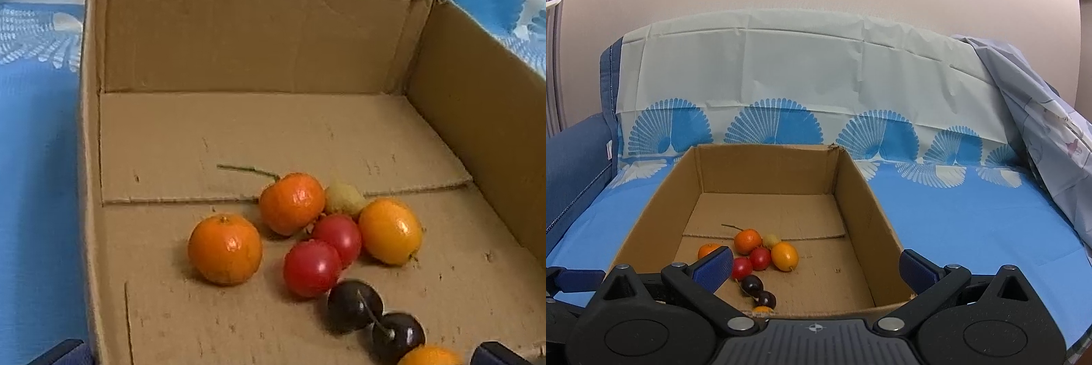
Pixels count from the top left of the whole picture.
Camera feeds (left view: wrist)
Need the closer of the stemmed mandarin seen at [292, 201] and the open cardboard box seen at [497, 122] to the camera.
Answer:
Between the open cardboard box seen at [497, 122] and the stemmed mandarin seen at [292, 201], the nearer to the camera turns out to be the stemmed mandarin.
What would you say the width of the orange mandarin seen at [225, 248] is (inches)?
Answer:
Edge to edge, the orange mandarin seen at [225, 248] spans 1.6 inches.
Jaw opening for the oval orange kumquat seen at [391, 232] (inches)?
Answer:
Edge to edge, the oval orange kumquat seen at [391, 232] spans 1.7 inches.
